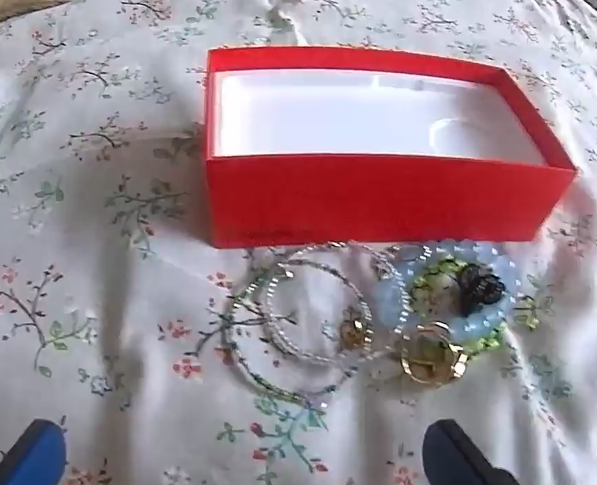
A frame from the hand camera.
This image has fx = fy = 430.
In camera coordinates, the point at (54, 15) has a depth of 13.3 inches.
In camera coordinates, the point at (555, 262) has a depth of 8.5 inches.
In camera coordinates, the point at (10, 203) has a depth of 8.6 inches.
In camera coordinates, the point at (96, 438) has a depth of 5.7 inches.
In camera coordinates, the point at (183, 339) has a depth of 6.8 inches.
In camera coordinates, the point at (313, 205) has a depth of 7.3 inches.
